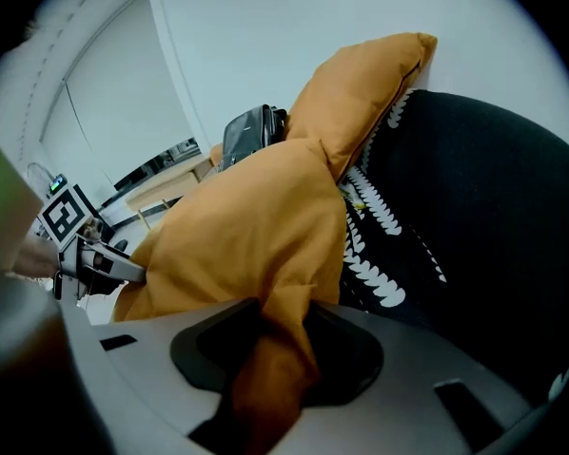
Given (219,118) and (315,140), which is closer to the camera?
(315,140)

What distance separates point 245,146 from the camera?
15.76 inches

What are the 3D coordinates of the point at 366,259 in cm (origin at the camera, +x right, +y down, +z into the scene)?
(13.7, 5.4, 22.0)

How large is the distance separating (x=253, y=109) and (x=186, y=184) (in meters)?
0.729

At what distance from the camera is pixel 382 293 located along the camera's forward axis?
16.4cm

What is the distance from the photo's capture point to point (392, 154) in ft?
0.860

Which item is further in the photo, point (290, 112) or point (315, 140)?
point (290, 112)

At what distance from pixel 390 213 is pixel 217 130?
1317mm

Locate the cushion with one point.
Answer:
(250, 232)

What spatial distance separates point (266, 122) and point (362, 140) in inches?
9.94

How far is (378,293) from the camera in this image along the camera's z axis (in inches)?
6.52

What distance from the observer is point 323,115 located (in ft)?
0.878

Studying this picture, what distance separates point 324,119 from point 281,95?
93.6cm

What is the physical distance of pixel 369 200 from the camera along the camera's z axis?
33.0cm

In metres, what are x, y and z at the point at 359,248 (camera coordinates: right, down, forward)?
(0.134, 0.037, 0.242)

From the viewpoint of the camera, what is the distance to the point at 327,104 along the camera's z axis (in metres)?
0.259

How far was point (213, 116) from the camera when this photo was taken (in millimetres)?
911

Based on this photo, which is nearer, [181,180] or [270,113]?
[270,113]
